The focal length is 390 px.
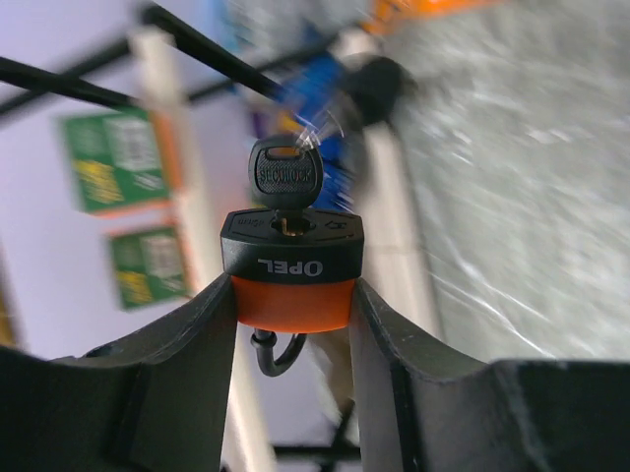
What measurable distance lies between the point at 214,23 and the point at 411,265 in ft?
1.846

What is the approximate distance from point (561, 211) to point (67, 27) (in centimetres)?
69.8

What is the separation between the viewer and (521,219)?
0.304 m

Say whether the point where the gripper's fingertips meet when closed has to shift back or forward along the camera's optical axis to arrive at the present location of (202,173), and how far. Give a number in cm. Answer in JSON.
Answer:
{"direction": "forward", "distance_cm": 16.5}

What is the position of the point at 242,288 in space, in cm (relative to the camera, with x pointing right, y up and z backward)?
(-2.4, -1.7, -12.9)

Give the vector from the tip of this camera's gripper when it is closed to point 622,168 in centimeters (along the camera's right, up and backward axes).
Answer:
(19.6, 6.1, -8.6)

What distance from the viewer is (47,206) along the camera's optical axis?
59.1 centimetres

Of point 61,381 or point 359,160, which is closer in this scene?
point 61,381

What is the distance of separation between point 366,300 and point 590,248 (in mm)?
230

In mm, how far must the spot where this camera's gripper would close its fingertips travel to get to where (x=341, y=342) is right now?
419

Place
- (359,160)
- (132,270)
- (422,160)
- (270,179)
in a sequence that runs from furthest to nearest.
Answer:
(359,160) → (422,160) → (132,270) → (270,179)

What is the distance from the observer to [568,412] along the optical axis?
3.1cm

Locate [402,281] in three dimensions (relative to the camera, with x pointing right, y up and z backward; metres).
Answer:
(0.095, -0.047, -0.416)

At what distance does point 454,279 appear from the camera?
384 mm

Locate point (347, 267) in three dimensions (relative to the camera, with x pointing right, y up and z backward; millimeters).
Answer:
(11, -9, -124)

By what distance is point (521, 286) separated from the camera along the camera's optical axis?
317 millimetres

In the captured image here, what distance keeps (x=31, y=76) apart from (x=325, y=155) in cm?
27.6

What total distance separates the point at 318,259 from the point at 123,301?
0.296 m

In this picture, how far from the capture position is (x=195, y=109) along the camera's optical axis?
688mm

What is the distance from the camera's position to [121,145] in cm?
28.4

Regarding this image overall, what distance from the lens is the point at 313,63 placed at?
425 millimetres

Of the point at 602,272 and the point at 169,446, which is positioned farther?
the point at 602,272

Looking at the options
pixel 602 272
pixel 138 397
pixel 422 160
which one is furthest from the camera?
pixel 422 160

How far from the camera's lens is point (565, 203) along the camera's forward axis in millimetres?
270

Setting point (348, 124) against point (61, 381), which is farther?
point (348, 124)

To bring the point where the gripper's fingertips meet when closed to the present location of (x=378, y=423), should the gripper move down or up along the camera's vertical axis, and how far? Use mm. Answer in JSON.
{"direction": "down", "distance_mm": 23}

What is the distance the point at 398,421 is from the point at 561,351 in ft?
0.982
